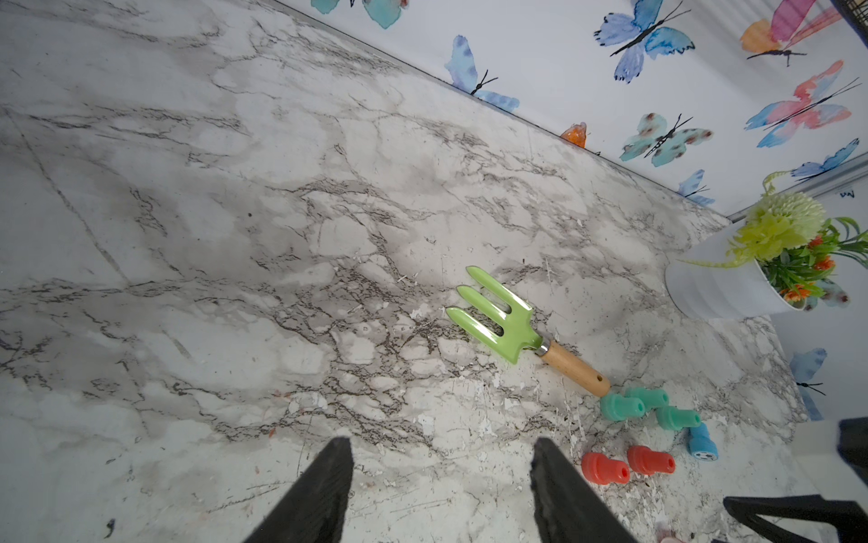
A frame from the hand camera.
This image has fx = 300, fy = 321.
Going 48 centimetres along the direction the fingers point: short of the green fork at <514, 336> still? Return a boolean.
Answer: False
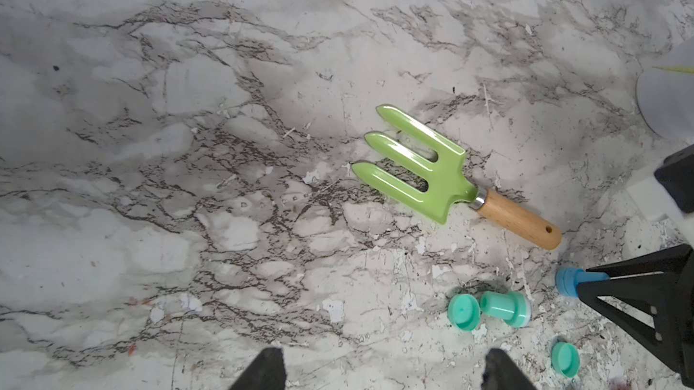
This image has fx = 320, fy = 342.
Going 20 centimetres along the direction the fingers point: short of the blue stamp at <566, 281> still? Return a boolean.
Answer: False
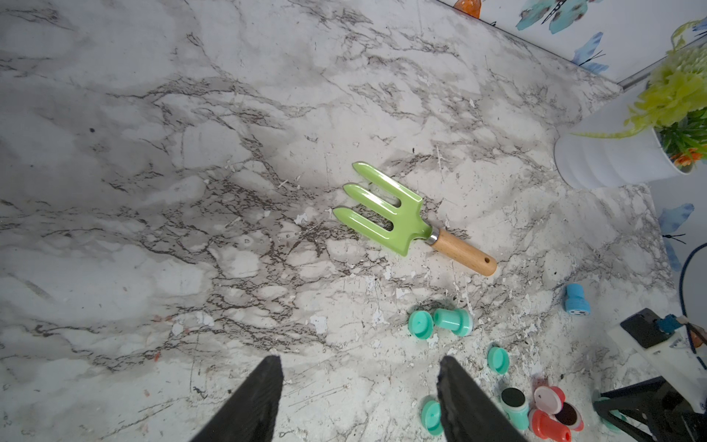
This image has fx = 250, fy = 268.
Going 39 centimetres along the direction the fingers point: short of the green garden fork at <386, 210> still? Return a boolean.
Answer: False
